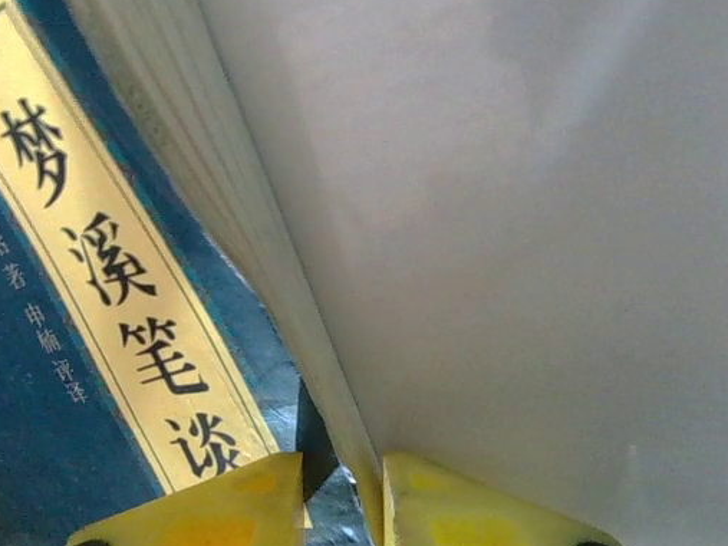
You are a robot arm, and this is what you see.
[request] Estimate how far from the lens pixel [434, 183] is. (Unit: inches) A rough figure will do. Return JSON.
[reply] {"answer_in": 3}
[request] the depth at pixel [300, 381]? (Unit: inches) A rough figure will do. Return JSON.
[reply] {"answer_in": 3}
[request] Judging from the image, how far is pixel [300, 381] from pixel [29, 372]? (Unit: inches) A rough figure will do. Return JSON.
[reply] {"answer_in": 2}
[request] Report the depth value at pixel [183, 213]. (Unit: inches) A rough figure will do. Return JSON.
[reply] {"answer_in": 3}
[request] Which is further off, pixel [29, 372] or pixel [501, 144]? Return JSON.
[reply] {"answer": "pixel [29, 372]"}
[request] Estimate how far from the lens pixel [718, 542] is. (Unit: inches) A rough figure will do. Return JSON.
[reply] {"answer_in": 3}
